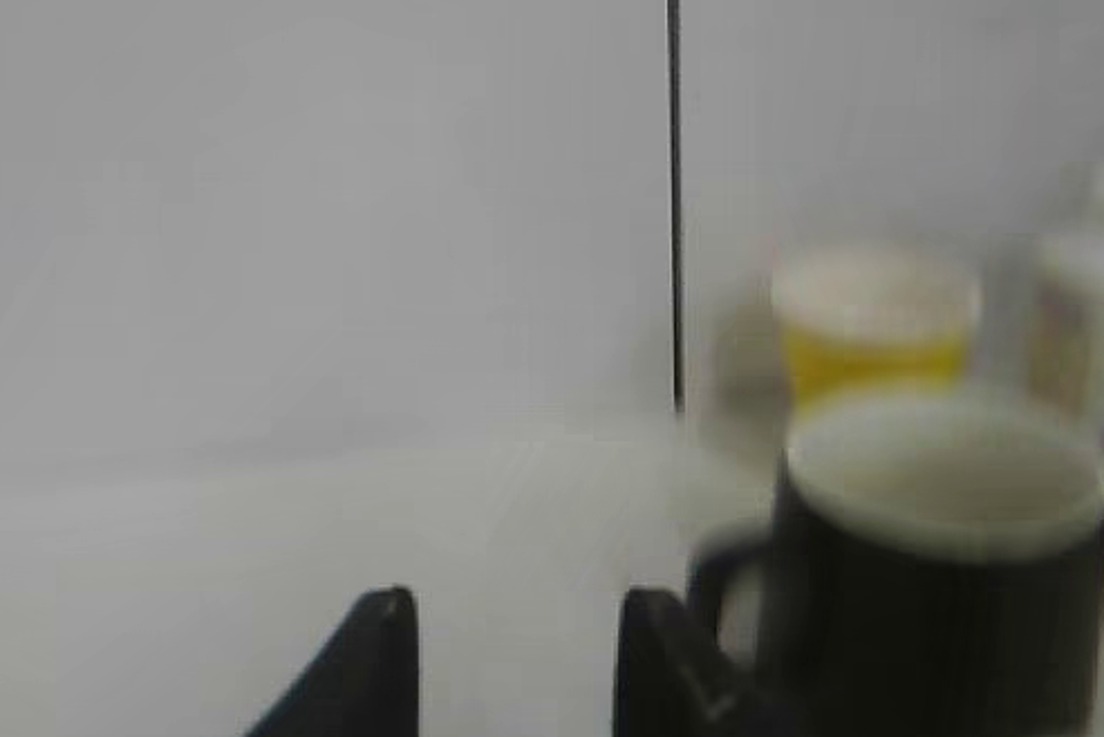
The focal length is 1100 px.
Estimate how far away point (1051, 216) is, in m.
0.483
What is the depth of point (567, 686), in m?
0.346
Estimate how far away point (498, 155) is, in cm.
43.9
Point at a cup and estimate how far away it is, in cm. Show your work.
Position in the image: (937, 547)
Edges: (781, 460), (1094, 689)
Size in pixels = √((1094 - 781)² + (689 - 460)²) = 388 px
Actual size ≈ 10.0 cm
Depth = focal length · actual size / size in pixels = 1100 · 10.0 / 388 = 28.4 cm
